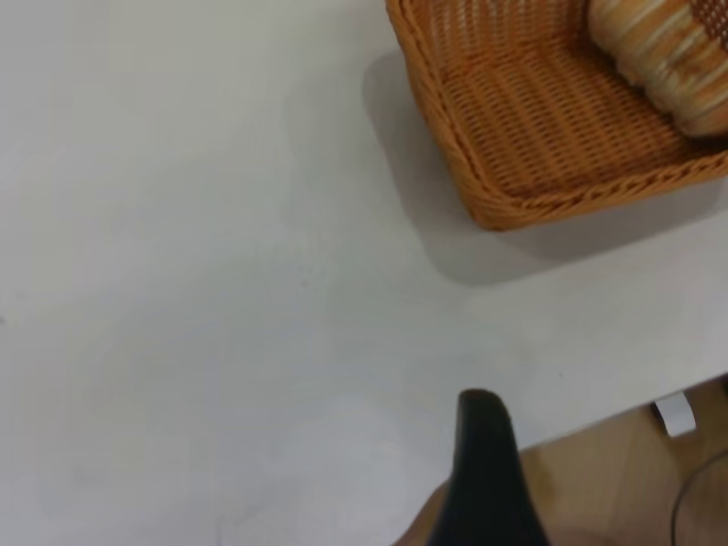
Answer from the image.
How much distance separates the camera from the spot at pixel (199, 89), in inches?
20.0 in
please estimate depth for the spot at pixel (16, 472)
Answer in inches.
14.9 in
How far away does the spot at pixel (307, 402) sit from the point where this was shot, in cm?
41.7 cm
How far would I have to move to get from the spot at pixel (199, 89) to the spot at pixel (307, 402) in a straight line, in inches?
9.7 in
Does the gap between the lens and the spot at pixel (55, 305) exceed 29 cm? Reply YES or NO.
YES
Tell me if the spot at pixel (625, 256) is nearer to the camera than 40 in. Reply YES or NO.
YES
